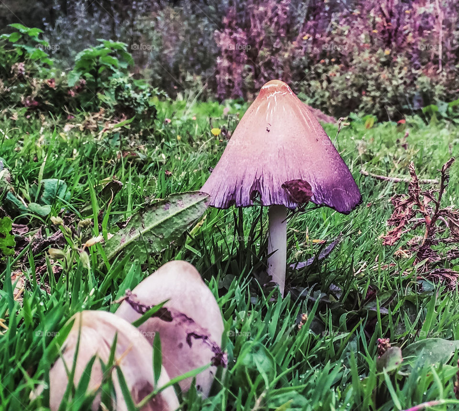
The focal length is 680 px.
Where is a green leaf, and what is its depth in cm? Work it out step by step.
Pixel: (157, 225)
Endpoints: (106, 256), (207, 196)
Apparent span = sqrt((207 - 106)^2 + (256 - 196)^2) = 117 px
Physical span ≈ 4.8 cm
Depth = focal length * physical span / apparent span = 680 * 4.8 / 117 = 27.9 cm
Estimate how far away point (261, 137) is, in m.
0.244
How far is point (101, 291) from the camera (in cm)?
24.3
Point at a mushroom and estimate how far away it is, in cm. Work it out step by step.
Pixel: (281, 167)
Endpoints: (273, 80), (283, 294)
Apparent span = sqrt((283 - 273)^2 + (294 - 80)^2) = 214 px
Physical span ≈ 7.8 cm
Depth = focal length * physical span / apparent span = 680 * 7.8 / 214 = 24.8 cm
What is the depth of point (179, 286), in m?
0.209
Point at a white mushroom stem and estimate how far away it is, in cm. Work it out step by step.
Pixel: (277, 244)
Endpoints: (276, 205), (282, 295)
Apparent span = sqrt((282 - 276)^2 + (295 - 205)^2) = 90 px
Physical span ≈ 3.5 cm
Depth = focal length * physical span / apparent span = 680 * 3.5 / 90 = 26.4 cm
